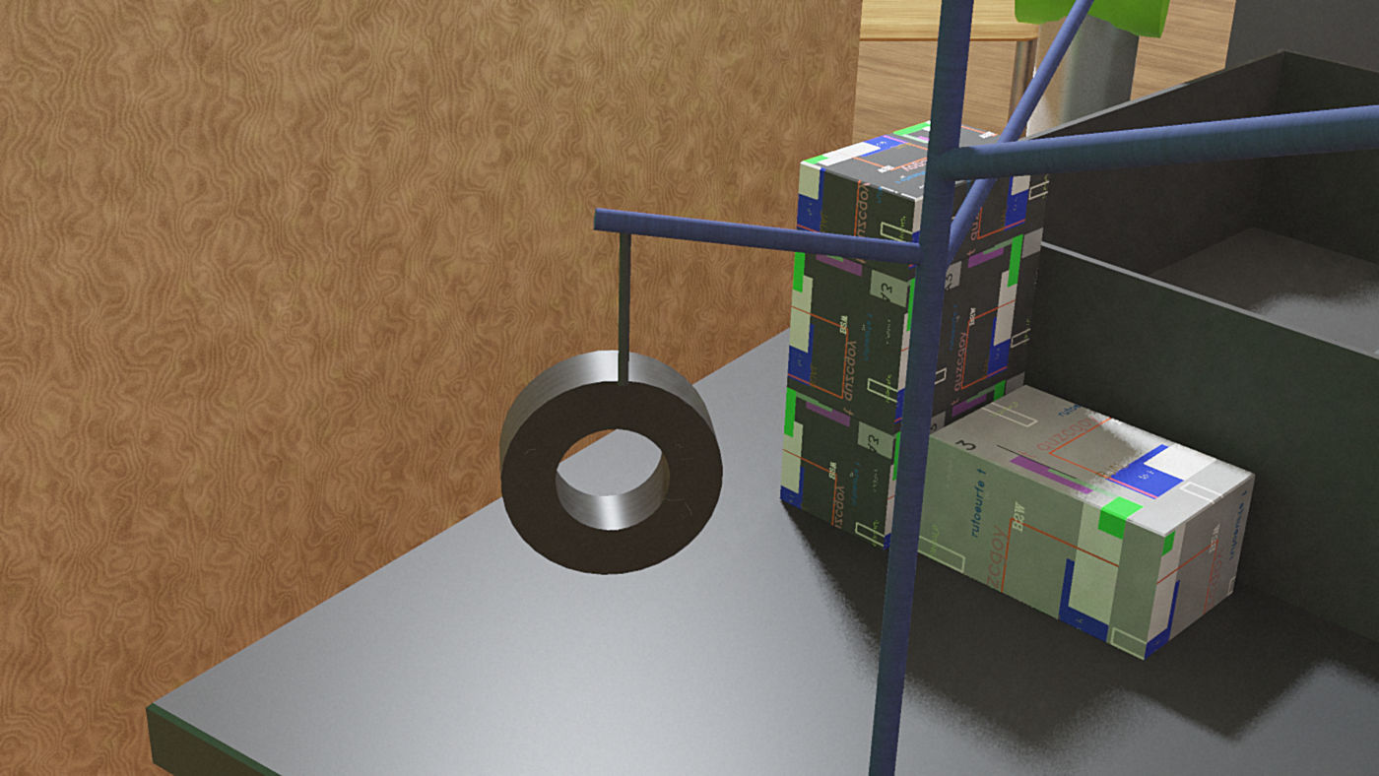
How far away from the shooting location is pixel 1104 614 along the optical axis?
714 mm

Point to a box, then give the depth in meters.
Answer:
(1084,517), 0.706 meters

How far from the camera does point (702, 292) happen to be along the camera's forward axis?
4.485 ft

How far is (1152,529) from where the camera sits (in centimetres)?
68.5

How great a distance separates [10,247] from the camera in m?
0.839

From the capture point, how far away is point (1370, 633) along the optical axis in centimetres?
72.6

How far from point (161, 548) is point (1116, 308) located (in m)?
0.536

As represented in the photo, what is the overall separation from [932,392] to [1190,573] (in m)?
0.274

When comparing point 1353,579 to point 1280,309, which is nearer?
point 1353,579

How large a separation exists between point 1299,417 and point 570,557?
0.360m

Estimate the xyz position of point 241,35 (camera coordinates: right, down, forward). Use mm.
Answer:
(-234, -184, 919)

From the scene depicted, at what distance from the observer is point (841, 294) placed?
0.749 metres

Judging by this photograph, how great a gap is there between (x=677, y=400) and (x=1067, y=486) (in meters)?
0.281

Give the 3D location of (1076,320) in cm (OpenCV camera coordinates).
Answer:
(17.2, -3.0, 78.6)

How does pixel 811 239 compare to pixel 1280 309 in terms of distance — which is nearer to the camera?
pixel 811 239

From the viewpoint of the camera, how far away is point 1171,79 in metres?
3.682

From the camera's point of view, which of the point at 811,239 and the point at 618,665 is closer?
the point at 811,239

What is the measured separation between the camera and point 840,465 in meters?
0.780
